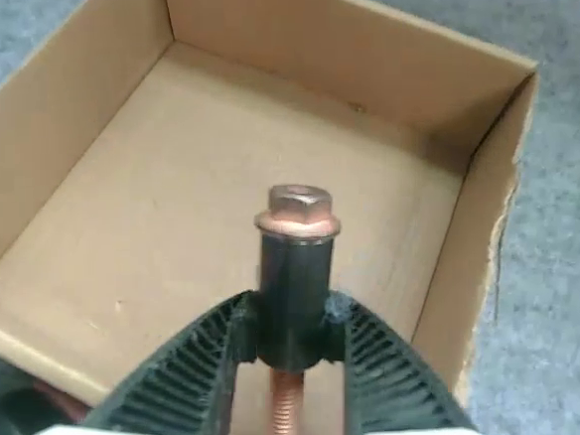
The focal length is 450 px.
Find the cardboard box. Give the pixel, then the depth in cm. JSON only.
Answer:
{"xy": [319, 39], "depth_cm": 18.0}

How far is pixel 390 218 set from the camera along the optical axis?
184mm

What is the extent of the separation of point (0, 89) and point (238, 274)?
3.83 inches

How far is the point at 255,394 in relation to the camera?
152mm

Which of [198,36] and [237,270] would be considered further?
[198,36]

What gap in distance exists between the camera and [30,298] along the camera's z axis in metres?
0.164

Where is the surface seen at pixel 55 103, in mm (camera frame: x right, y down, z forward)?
(-84, -41, 163)

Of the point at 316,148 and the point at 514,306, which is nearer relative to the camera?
the point at 514,306

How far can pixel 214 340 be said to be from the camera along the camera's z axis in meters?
0.101

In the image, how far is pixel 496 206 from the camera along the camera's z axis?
0.446 feet

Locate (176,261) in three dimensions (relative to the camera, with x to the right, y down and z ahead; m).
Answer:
(-0.043, 0.017, 0.172)

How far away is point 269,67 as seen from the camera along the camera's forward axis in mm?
206

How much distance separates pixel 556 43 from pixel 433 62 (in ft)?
0.380

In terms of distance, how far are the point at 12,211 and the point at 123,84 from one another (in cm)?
6.9

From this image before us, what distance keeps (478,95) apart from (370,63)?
0.043 meters

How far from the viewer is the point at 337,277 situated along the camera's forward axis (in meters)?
0.172

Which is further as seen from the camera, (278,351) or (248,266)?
(248,266)

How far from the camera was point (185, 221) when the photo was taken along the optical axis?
0.588 feet
